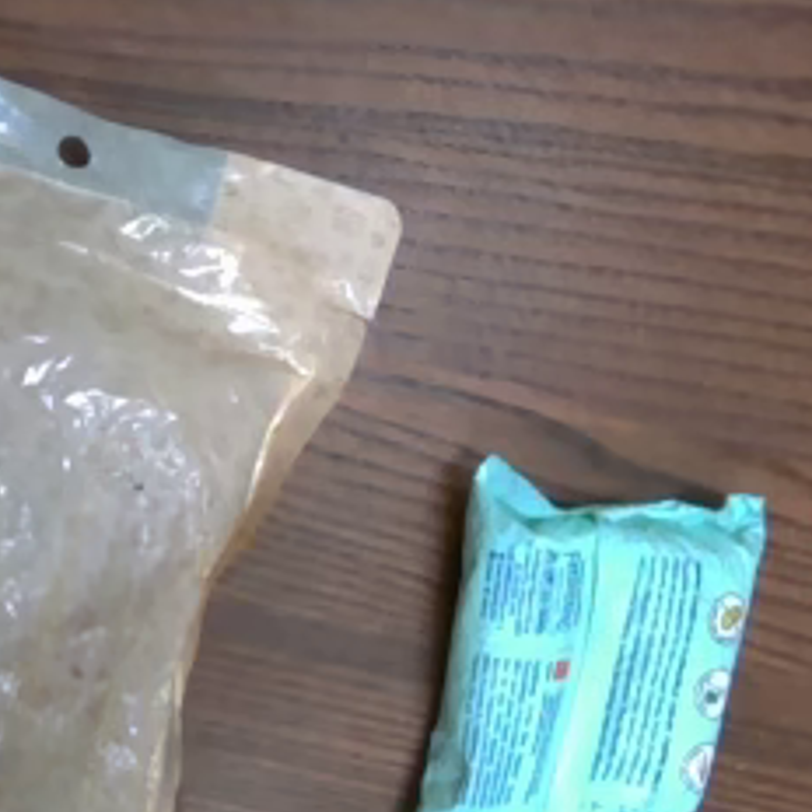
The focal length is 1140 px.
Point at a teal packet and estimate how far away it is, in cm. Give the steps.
Location: (610, 589)
Edge pixels: (444, 697), (716, 747)
Size in the image = √((716 - 444)² + (747 - 697)²) = 277 px
Actual size ≈ 7.0 cm
Distance from the camera = focal length · actual size / size in the image = 1140 · 7.0 / 277 = 28.8 cm
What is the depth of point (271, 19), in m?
0.285
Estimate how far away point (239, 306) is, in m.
0.268
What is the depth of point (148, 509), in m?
0.258
